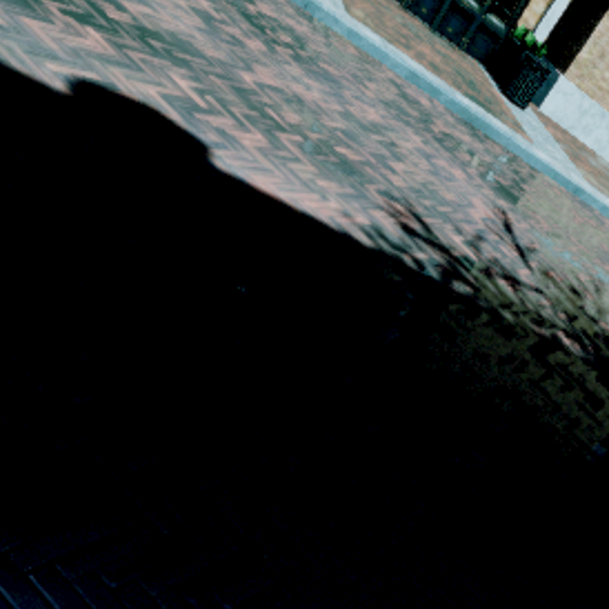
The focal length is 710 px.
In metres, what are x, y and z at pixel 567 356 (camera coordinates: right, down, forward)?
(2.23, 0.42, 5.76)

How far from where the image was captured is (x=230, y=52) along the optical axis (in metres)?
7.30

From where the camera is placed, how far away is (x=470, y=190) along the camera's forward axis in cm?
832

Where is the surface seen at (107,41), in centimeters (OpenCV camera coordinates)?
(-125, -171, 585)

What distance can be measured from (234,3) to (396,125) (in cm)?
207

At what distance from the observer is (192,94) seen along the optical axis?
232 inches

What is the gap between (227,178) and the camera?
5031 millimetres

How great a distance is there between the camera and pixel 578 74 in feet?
56.2

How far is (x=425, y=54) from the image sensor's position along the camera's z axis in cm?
1344

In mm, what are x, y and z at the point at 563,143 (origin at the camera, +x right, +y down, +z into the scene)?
(5591, -3383, 15447)

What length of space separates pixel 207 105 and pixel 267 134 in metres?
0.48

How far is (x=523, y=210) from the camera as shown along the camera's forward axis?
9.06 m

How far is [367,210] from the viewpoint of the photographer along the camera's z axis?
5.97 m

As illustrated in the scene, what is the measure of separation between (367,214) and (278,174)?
769 millimetres

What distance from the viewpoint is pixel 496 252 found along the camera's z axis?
7.00 metres
